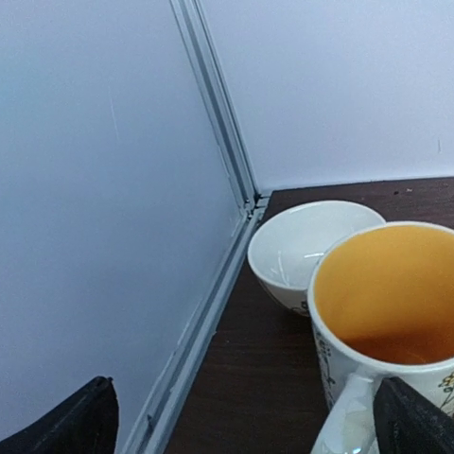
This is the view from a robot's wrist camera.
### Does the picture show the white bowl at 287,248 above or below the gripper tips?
above

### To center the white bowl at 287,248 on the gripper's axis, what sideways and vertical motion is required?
right: 3.6 cm, then down: 4.4 cm

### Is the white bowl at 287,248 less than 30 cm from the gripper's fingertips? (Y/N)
Y

